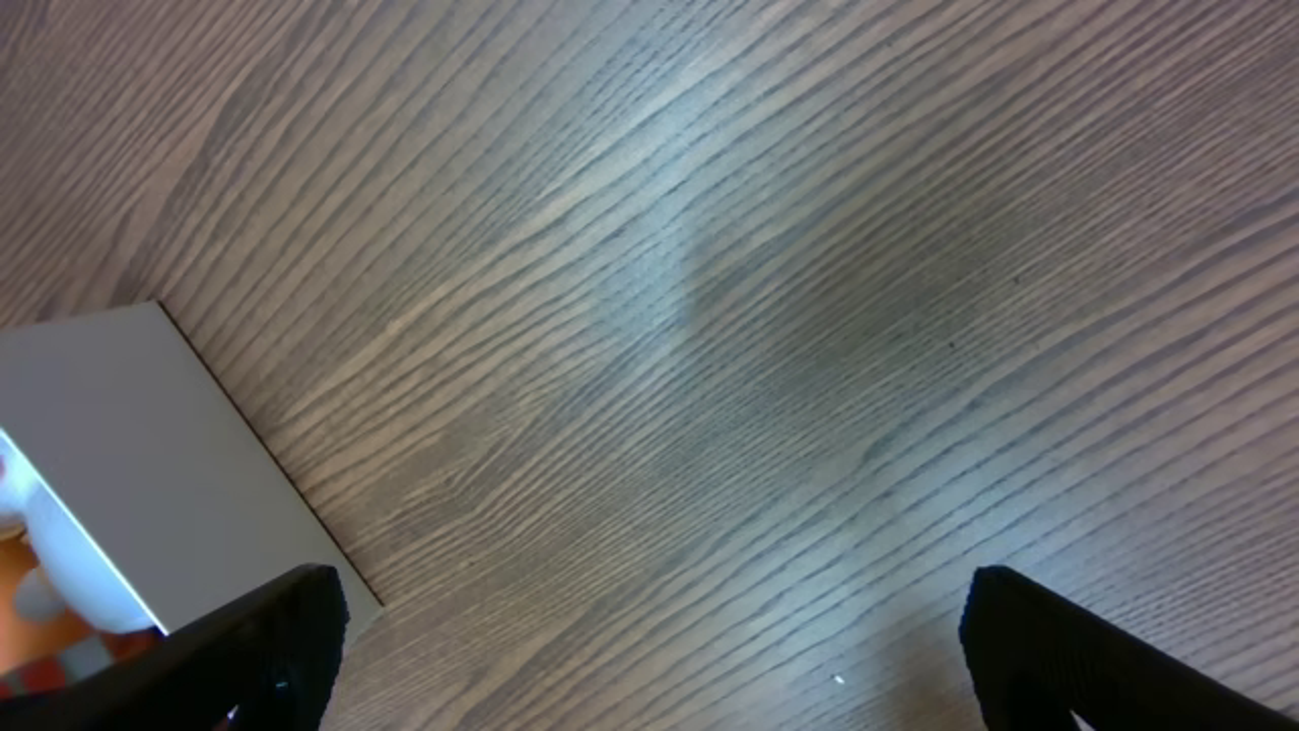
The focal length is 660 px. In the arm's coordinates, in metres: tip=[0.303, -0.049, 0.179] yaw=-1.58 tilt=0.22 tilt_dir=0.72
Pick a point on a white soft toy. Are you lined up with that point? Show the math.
White soft toy: pixel (74, 579)
Where the gripper would land: (711, 328)
Offset right in the image ≈ -0.270 m
Offset up in the image ≈ -0.108 m
Image right, in the arm's axes = (cos(yaw), sin(yaw)) = (cos(-1.58), sin(-1.58)) = (-0.009, -1.000)
Image up, in the arm's axes = (-sin(yaw), cos(yaw)) = (1.000, -0.009)
Move = offset right * image right + offset up * image up = -0.270 * (-0.009, -1.000) + (-0.108) * (1.000, -0.009) = (-0.106, 0.271) m
Target = tip + move = (0.303, -0.049) + (-0.106, 0.271) = (0.197, 0.222) m
Distance to move = sqrt((-0.106)^2 + 0.271^2) = 0.291 m
Lined up (within 0.02 m)? 0.291 >= 0.02, so no
